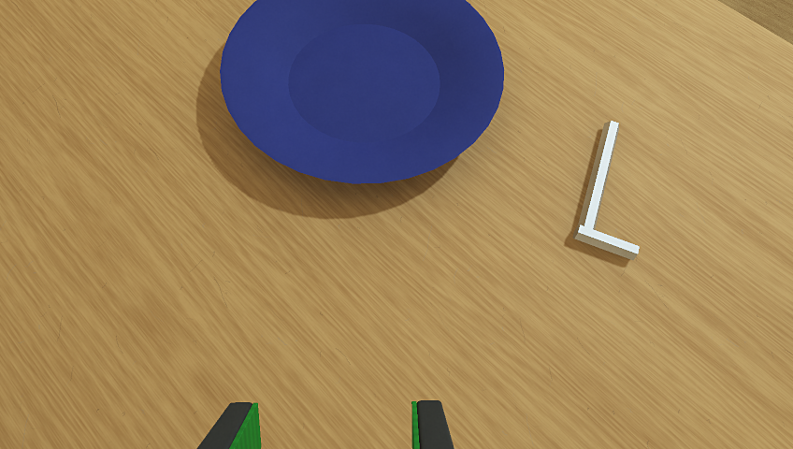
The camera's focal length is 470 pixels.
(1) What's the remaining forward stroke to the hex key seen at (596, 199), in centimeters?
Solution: 15.2 cm.
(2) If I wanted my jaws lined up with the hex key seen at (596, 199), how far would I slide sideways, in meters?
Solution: Estimate: 0.128 m to the right.
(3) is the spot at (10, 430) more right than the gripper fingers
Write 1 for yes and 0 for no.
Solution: 0
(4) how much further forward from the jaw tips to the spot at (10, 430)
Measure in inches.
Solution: 3.1 in.
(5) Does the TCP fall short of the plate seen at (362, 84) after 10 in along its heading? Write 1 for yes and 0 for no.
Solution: 0
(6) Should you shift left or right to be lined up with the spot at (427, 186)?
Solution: Looks like right.
